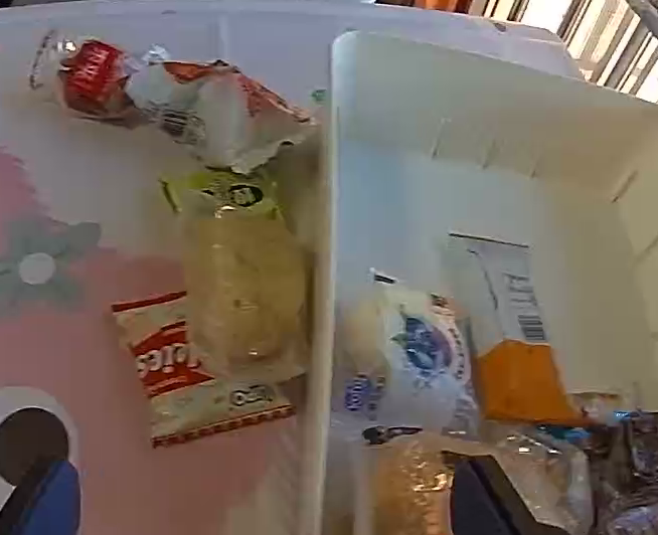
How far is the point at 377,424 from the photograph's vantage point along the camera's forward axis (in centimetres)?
27.2

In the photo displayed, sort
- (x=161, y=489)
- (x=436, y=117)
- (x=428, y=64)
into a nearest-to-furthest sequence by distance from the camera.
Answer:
(x=161, y=489) < (x=428, y=64) < (x=436, y=117)

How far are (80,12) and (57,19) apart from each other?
0.068 feet

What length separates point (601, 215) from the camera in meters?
0.418

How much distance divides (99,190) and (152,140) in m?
0.053

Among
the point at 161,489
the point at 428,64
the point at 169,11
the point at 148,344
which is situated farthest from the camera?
the point at 169,11

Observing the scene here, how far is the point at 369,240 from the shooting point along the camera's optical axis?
0.365 m

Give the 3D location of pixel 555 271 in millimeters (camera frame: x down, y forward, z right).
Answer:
(1, 383, 147)

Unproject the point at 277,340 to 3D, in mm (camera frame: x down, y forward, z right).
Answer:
(33, 278, -23)

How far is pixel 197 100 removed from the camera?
0.349 metres

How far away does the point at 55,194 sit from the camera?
1.144 ft

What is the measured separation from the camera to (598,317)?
1.208ft

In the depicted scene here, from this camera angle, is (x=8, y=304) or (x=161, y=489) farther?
(x=8, y=304)

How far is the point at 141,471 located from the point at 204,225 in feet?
0.403

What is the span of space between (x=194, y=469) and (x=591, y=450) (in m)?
0.194

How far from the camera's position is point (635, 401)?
1.116ft

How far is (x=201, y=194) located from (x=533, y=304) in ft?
0.618

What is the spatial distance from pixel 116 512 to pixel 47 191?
0.200 m

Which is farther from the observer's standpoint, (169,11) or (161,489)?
(169,11)

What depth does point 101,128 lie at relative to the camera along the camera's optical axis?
1.258 feet

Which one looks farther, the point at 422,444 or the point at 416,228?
the point at 416,228

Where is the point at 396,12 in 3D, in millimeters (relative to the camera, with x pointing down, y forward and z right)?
(-227, 518, 64)

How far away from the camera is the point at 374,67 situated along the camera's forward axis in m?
0.357
